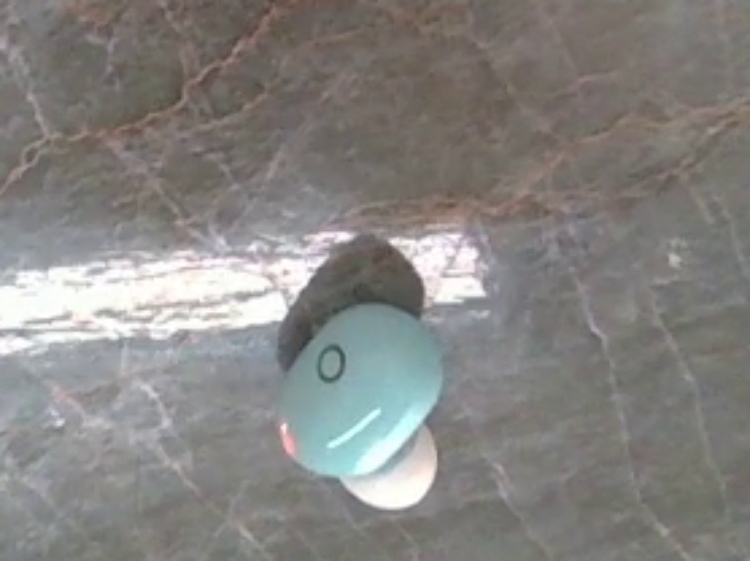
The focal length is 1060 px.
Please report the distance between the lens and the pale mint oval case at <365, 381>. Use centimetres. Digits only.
11.5

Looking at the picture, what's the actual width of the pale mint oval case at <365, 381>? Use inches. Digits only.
0.8

